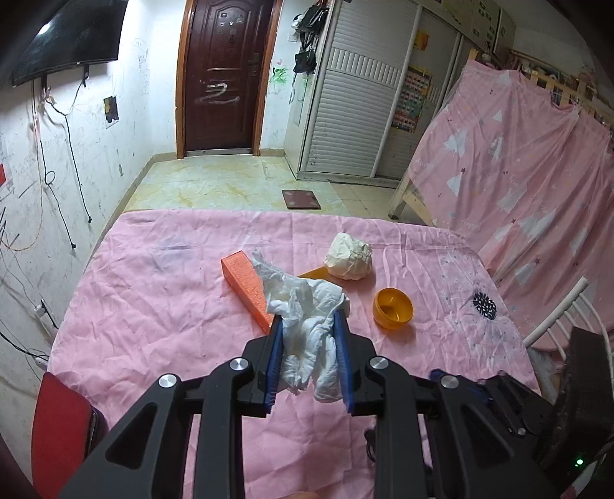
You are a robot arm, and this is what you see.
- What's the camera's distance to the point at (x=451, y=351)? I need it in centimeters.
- 20.8 cm
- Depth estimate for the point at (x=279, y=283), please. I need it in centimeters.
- 12.6 cm
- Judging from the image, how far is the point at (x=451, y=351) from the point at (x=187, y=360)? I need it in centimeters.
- 25.6 cm
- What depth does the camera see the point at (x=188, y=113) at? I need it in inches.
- 71.4 in
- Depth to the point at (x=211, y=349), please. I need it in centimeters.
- 17.1 cm
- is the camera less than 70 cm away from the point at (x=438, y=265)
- yes
